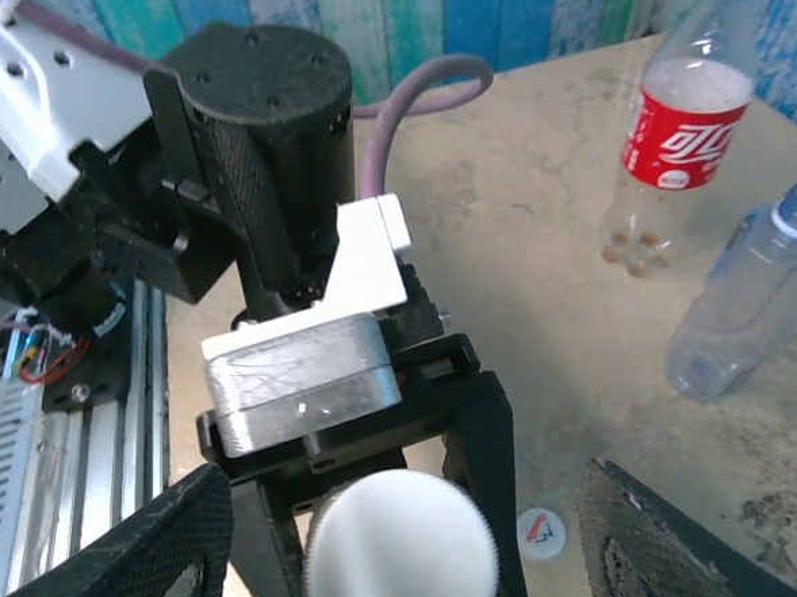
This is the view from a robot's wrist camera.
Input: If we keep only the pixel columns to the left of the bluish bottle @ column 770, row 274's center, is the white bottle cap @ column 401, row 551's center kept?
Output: yes
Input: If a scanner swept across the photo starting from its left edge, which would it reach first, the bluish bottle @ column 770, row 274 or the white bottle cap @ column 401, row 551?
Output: the white bottle cap
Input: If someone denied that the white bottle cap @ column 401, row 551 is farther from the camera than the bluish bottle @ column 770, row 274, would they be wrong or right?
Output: right
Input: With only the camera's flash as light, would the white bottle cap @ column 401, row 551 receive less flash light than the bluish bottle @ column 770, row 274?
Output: no
